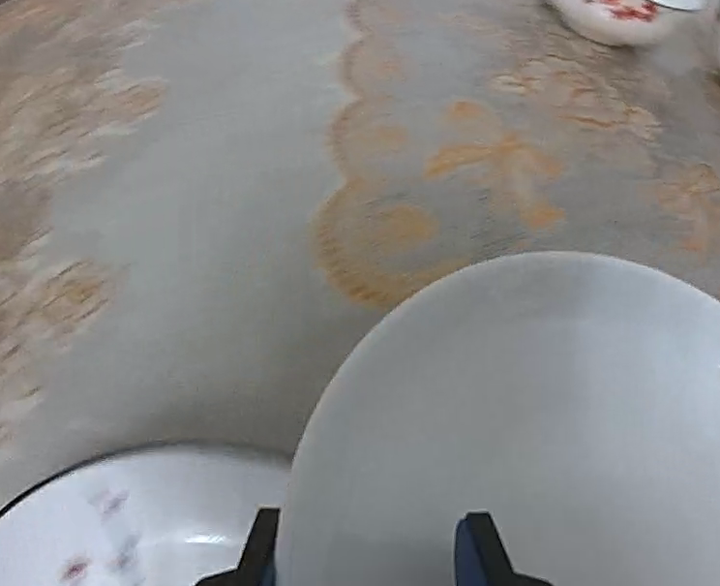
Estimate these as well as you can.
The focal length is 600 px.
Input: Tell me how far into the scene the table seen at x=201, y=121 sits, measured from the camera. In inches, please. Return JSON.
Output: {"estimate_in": 11}
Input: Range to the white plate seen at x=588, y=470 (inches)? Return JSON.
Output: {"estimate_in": 6}
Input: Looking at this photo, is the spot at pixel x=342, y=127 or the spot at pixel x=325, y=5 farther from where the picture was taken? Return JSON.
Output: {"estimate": "spot at pixel x=325, y=5"}
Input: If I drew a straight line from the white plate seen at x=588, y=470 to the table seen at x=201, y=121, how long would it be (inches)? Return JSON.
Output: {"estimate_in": 9}
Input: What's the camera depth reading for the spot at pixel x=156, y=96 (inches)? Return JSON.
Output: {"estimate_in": 11}
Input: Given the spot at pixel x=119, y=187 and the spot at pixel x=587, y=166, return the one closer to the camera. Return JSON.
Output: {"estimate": "spot at pixel x=119, y=187"}
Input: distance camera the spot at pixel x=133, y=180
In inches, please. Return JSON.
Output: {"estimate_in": 10}
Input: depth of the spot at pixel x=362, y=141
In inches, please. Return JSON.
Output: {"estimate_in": 11}
